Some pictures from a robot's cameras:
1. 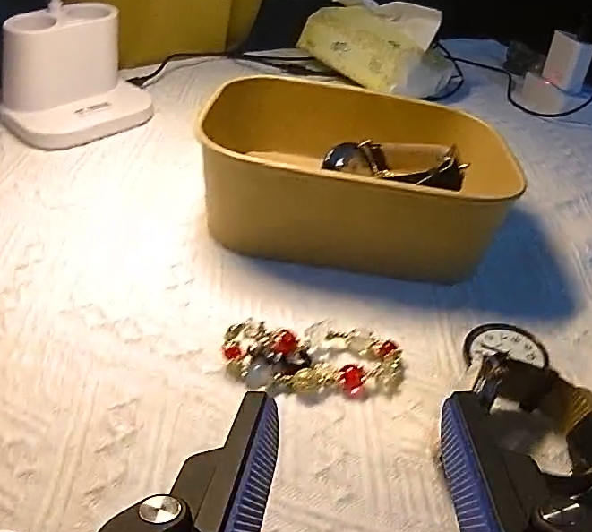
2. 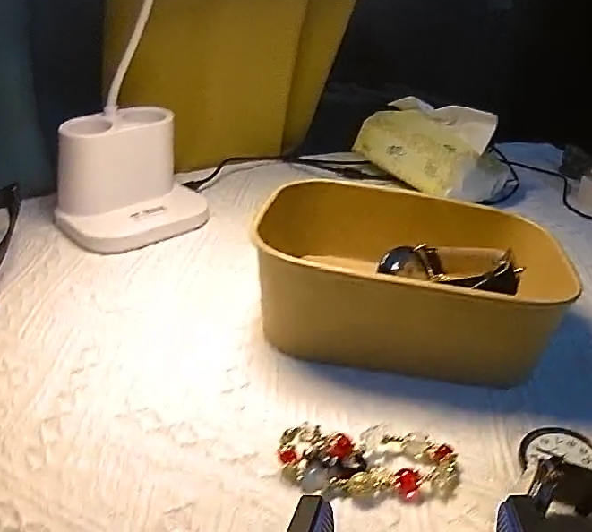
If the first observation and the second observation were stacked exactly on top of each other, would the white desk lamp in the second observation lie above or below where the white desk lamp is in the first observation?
Below
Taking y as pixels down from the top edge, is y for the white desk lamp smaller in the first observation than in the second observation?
Yes
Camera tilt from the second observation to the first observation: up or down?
Down
